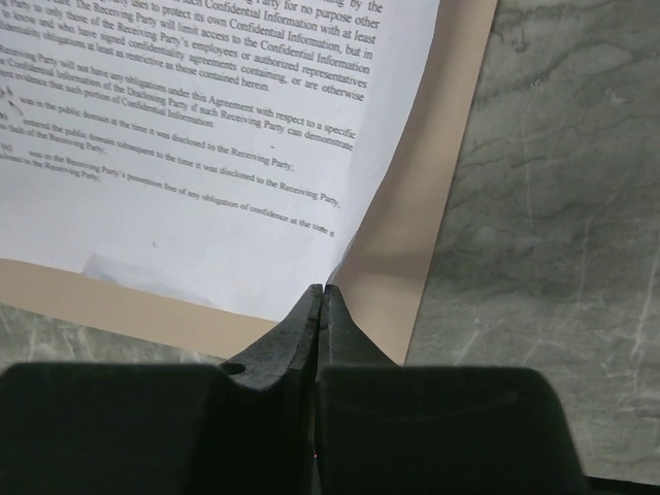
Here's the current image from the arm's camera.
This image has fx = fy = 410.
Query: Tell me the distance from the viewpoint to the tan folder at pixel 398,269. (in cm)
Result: 16.3
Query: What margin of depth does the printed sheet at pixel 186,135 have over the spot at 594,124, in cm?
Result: 3.0
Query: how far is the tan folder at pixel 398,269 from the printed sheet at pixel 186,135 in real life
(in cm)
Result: 9.7
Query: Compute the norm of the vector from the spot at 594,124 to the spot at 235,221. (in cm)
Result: 13.2
